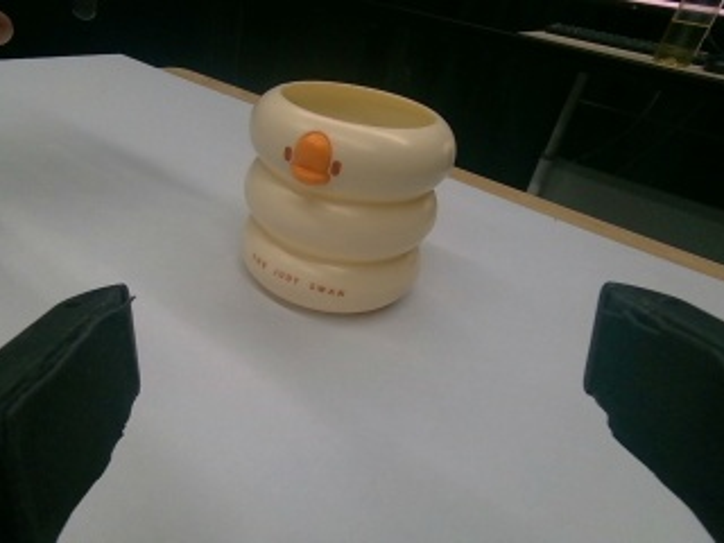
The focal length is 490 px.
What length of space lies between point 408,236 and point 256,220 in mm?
77

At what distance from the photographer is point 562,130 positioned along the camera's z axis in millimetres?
1624

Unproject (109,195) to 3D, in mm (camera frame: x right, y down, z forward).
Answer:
(-171, -51, 318)

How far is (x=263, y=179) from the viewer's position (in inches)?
9.24

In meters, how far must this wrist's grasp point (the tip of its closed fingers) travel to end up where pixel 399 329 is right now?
0.153

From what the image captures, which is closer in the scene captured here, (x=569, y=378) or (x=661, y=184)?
(x=569, y=378)

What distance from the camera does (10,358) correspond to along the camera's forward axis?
60 millimetres

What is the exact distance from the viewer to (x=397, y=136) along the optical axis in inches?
8.39

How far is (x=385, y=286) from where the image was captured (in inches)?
9.98

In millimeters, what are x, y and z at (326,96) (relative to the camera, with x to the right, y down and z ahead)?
(-20, -97, 272)

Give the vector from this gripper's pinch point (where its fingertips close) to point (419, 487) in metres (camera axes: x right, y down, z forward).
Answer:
(0.023, 0.073, 0.071)

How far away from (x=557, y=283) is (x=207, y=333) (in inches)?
9.27

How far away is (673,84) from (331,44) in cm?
95.9

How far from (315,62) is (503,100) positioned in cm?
63.1

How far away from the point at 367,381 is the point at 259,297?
7.6cm

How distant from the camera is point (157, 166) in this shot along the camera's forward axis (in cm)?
37.2

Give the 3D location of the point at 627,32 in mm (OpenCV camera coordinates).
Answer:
(717, -648, 1399)

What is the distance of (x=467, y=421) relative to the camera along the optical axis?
0.713 ft

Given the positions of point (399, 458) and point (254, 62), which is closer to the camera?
point (399, 458)

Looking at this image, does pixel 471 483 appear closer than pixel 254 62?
Yes

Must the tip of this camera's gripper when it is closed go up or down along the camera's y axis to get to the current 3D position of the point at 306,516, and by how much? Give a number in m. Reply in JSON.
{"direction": "down", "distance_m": 0.076}

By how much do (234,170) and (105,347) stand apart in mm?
342

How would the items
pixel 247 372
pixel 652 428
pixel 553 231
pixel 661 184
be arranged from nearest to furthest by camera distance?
pixel 652 428 → pixel 247 372 → pixel 553 231 → pixel 661 184

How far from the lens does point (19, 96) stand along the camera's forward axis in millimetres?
436

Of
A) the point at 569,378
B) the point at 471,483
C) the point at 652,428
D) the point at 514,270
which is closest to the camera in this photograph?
the point at 652,428

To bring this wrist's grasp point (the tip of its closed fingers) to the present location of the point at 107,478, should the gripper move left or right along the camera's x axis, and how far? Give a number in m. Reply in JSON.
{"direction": "left", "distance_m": 0.083}

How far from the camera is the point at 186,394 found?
19.4 centimetres
